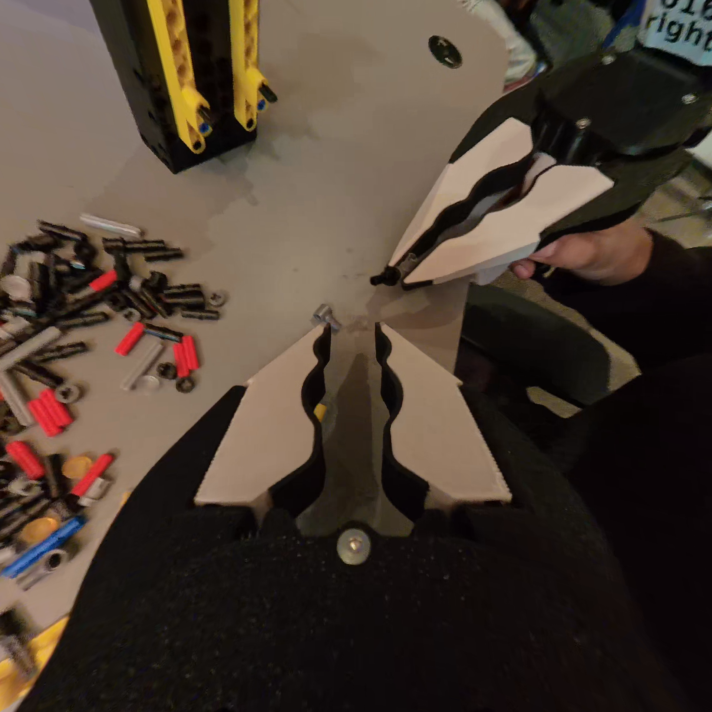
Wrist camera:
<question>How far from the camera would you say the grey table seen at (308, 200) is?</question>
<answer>~7.2in</answer>
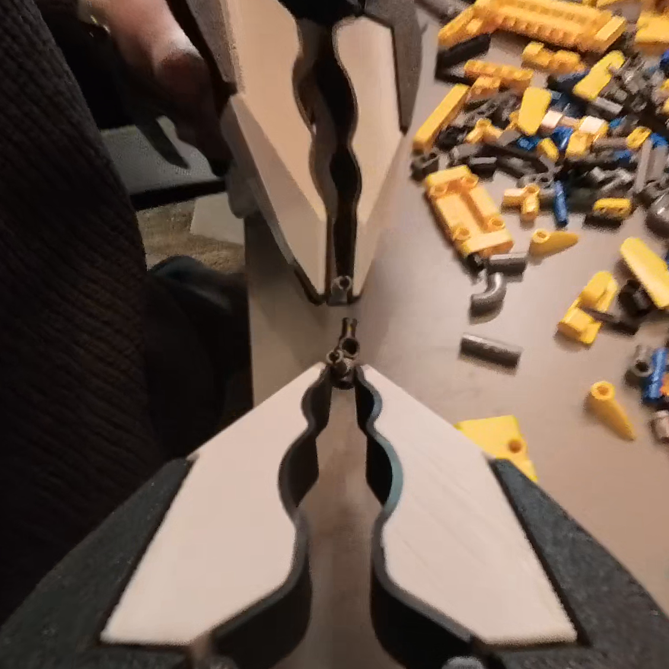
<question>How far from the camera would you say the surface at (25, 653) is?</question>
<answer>~2.2in</answer>
